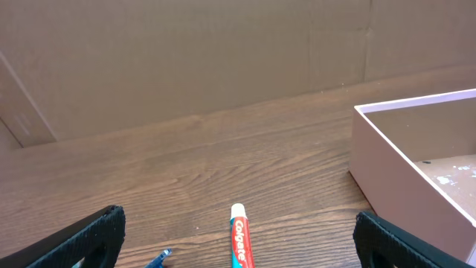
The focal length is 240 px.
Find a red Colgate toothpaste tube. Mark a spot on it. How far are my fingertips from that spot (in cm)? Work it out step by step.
Where the fingertips would meet: at (236, 220), depth ≈ 9.5 cm
Red Colgate toothpaste tube: at (242, 252), depth ≈ 24.7 cm
Forward = object depth - fingertip depth = 24.7 - 9.5 = 15.2 cm
Right of the fingertips ≈ 0.4 cm
Down from the fingertips ≈ 8.7 cm
Straight-line distance = √(forward² + right² + down²) = √(15.2² + 0.4² + 8.7²) = 17.5 cm
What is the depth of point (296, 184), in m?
0.34
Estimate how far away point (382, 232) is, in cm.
7.7
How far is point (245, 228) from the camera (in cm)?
27.2
